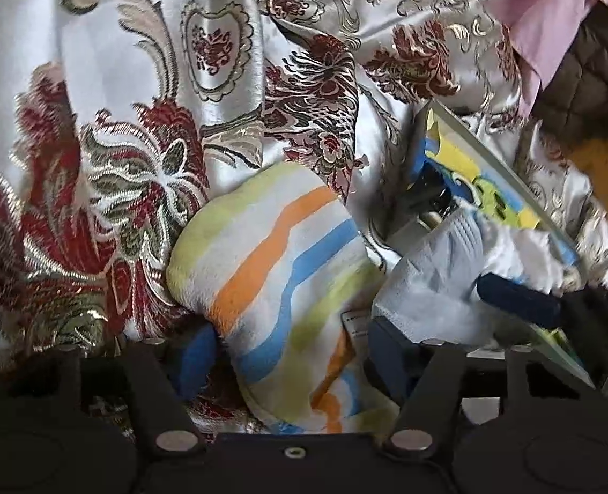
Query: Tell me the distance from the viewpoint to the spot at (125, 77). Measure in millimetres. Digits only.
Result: 135
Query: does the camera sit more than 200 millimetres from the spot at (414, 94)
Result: yep
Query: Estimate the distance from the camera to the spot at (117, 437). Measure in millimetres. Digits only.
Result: 57
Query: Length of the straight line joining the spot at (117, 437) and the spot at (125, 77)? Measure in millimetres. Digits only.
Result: 131
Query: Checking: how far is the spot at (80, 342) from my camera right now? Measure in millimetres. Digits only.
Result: 96
